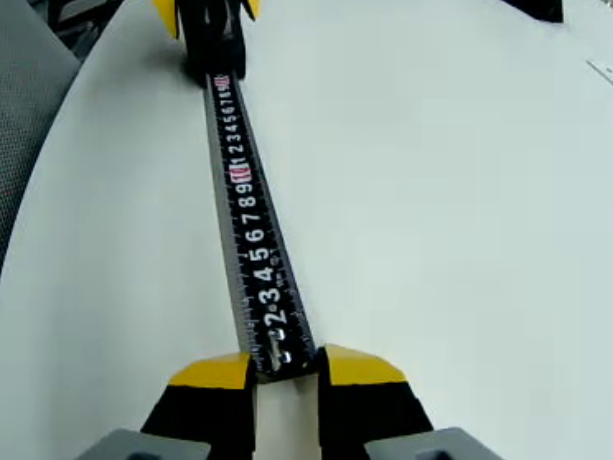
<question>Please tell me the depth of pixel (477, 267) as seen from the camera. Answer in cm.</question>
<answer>15.4 centimeters</answer>
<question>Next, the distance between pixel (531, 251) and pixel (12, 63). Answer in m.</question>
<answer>0.417 meters</answer>
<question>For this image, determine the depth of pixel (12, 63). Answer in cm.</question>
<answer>20.4 centimeters</answer>
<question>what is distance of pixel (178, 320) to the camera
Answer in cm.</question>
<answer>14.2 centimeters</answer>
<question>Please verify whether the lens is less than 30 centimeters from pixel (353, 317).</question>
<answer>yes</answer>
